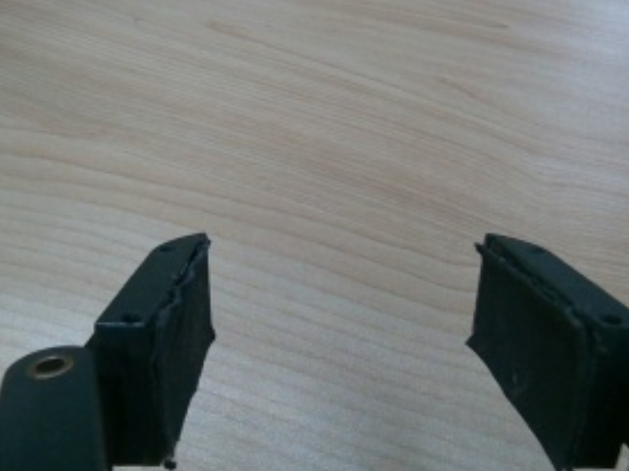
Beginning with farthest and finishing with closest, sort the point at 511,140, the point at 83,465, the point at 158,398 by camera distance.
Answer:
the point at 511,140
the point at 158,398
the point at 83,465

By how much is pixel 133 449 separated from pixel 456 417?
9.8 cm

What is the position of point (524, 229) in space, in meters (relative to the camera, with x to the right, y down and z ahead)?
(0.076, -0.002, 0.181)

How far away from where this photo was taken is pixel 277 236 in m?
0.173

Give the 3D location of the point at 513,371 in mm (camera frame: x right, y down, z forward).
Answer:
(36, 25, 91)

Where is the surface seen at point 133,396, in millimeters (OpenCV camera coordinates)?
(-26, 23, 70)

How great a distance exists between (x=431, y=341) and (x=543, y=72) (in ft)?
0.510

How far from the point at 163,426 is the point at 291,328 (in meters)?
0.083

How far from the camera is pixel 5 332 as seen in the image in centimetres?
14.6

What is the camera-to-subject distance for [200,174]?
18.7 cm

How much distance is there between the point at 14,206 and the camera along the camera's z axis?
17.3 centimetres

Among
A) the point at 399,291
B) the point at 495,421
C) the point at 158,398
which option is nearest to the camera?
the point at 158,398

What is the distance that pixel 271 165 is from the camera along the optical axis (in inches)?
7.56

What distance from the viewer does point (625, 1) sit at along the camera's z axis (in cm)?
27.9

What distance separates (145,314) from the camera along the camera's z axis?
6.9 cm

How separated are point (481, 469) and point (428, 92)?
6.12 inches

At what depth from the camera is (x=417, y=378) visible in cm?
14.7

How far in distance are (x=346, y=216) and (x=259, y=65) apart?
93mm

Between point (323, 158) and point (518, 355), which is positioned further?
point (323, 158)

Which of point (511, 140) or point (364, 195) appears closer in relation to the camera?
point (364, 195)

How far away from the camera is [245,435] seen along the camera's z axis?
0.134 m

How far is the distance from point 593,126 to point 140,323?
0.215 meters

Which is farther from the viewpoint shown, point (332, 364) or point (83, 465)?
point (332, 364)
